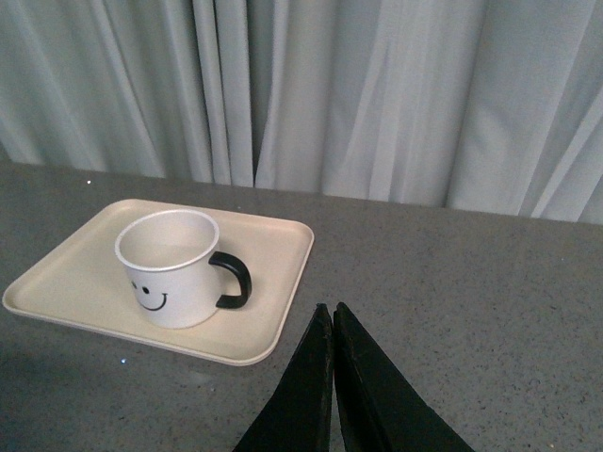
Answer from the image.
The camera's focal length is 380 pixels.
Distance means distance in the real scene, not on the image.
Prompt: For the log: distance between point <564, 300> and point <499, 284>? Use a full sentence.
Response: Measured point to point, point <564, 300> and point <499, 284> are 6.6 cm apart.

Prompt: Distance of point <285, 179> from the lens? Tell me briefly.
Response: The depth at point <285, 179> is 59.7 cm.

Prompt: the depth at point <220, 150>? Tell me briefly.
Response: The depth of point <220, 150> is 57.3 cm.

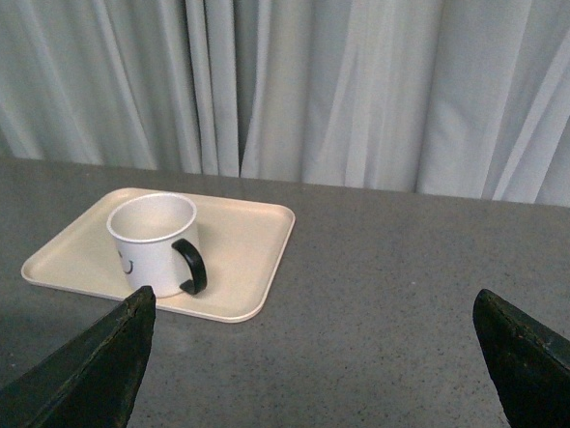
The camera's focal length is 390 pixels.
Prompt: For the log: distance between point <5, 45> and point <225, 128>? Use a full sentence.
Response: Measured point to point, point <5, 45> and point <225, 128> are 42.2 cm apart.

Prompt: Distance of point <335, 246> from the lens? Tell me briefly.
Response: The depth at point <335, 246> is 51.7 cm.

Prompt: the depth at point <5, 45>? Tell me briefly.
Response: The depth of point <5, 45> is 66.3 cm.

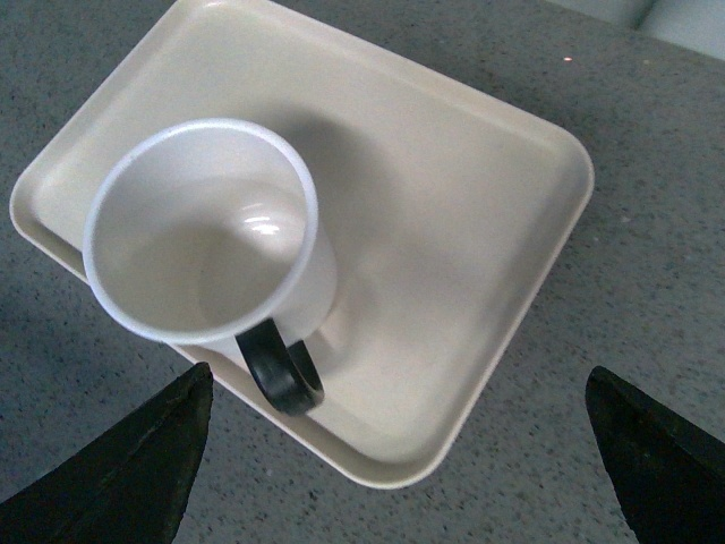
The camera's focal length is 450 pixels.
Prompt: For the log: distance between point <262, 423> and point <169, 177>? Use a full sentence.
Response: Measured point to point, point <262, 423> and point <169, 177> are 12.6 cm apart.

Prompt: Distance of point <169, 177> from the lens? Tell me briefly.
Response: The depth at point <169, 177> is 19.1 cm.

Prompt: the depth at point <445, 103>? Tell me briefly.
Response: The depth of point <445, 103> is 27.7 cm.

